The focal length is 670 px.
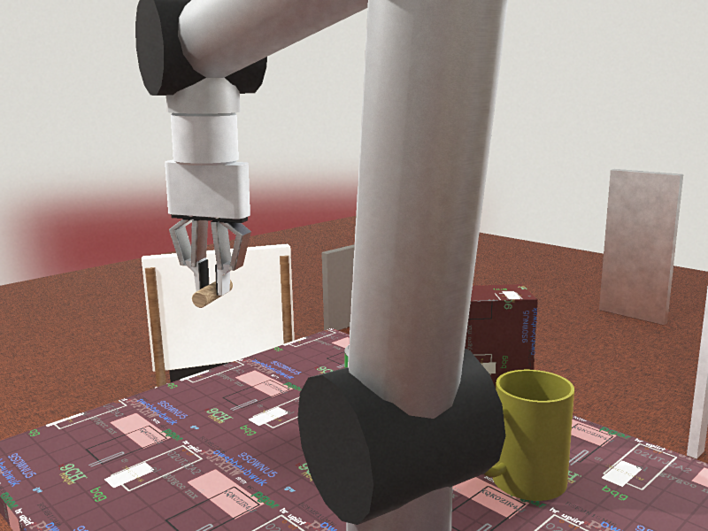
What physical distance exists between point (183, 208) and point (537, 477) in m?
0.478

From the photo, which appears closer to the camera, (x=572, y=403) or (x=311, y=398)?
(x=311, y=398)

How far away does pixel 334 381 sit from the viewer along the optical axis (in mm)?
449

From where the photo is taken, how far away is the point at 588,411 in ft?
8.990

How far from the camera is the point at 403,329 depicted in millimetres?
420

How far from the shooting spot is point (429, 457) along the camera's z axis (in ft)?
1.454

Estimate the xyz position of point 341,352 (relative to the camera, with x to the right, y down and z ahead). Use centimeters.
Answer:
(-2.0, 13.5, 104.4)

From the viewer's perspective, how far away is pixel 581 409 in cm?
276.3

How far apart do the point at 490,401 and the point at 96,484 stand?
0.455 metres

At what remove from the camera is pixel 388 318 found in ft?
1.377

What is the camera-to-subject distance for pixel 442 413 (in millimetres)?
452

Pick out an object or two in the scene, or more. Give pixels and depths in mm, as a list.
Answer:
- cylinder (206, 295): 777 mm
- mug (534, 434): 648 mm

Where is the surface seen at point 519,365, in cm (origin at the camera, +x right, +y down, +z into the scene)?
(18.6, 11.3, 75.9)

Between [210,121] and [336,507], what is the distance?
0.433m

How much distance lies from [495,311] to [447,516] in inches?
11.76

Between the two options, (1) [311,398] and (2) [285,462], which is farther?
(2) [285,462]

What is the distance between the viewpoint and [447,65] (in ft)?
1.187
